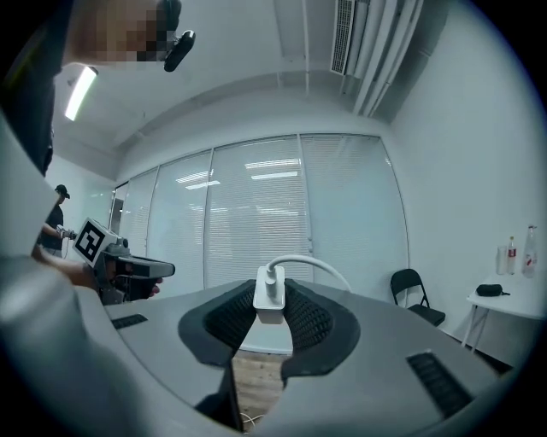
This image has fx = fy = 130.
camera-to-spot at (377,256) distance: 1.02m
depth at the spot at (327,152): 1.30m
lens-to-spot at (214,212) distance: 1.35m
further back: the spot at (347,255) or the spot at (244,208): The spot at (244,208)
